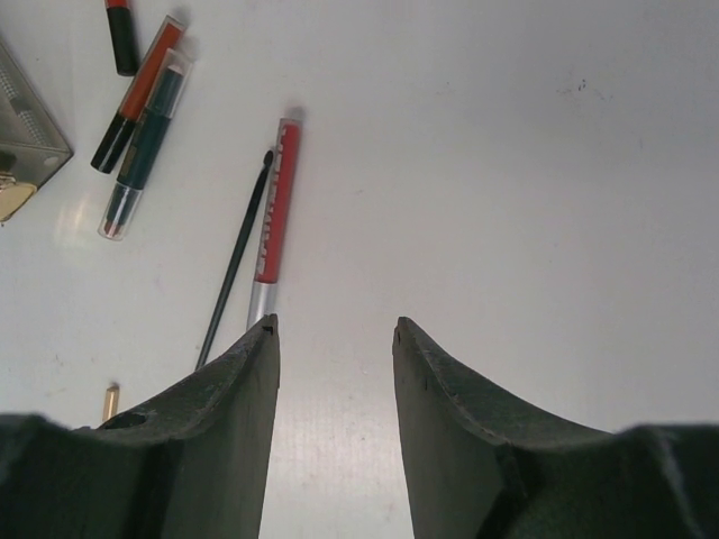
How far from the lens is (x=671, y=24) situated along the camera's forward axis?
0.23 m

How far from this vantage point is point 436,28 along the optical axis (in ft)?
0.83

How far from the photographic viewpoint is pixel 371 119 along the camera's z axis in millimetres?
264

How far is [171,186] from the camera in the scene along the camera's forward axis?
298mm

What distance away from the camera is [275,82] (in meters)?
0.28

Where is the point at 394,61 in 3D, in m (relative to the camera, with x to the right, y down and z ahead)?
(0.019, -0.111, 0.258)

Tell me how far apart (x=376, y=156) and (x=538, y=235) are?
94 millimetres

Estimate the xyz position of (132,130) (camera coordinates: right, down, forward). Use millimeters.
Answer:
(-142, -86, 295)

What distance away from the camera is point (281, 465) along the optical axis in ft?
0.97

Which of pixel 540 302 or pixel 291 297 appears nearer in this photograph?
pixel 540 302

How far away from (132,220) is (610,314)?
28.4cm

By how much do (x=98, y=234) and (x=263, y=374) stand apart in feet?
0.84

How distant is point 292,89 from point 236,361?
0.21m

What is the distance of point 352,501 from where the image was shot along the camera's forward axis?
0.29 meters

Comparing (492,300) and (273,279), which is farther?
(273,279)

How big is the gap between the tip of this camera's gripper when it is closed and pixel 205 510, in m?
0.09

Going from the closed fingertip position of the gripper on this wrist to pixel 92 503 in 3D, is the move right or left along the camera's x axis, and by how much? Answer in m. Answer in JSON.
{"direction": "left", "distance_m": 0.016}

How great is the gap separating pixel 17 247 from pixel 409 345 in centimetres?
33.3

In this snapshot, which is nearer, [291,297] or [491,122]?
[491,122]

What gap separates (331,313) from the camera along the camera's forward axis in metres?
0.28

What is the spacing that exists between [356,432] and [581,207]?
0.17 meters

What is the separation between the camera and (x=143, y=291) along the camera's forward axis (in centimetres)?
30.9

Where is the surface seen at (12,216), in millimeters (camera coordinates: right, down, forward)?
(-244, -38, 329)

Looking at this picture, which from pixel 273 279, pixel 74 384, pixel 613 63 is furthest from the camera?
pixel 74 384

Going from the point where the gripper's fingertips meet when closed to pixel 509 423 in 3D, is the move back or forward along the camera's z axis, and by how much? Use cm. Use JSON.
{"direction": "back", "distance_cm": 7.6}

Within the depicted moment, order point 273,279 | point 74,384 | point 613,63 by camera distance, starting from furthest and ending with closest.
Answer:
point 74,384 → point 273,279 → point 613,63

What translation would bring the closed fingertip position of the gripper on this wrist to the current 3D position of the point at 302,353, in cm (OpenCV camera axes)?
(-2.7, 3.3, 13.7)
